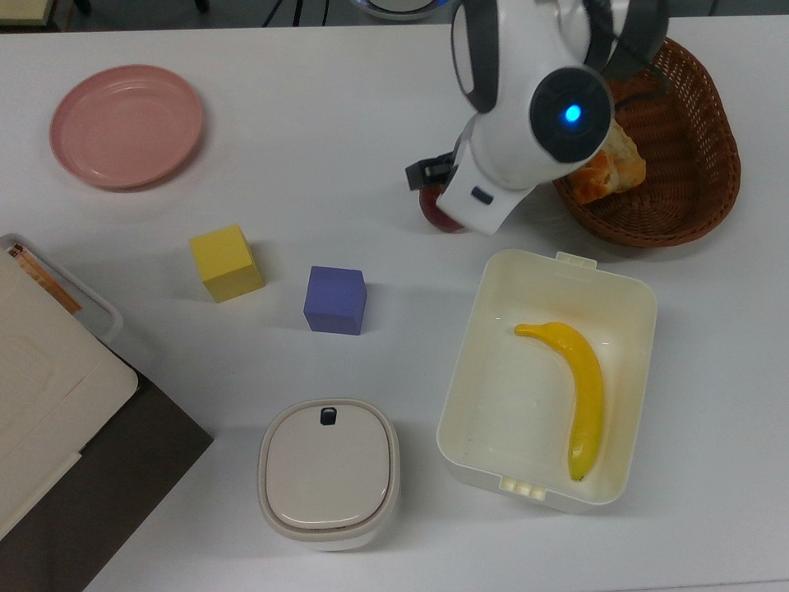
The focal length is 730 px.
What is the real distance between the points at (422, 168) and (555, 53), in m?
0.251
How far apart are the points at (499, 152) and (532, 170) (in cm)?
3.5
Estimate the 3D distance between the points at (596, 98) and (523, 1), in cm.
9.7
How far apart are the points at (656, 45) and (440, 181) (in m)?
0.286
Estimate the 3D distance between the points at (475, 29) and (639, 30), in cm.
13.7
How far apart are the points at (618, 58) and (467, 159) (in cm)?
15.9
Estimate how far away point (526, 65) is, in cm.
55.9
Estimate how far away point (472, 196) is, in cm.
68.8
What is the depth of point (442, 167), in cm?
78.3
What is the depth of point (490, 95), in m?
0.594
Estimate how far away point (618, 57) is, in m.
0.615
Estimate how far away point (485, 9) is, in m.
0.577
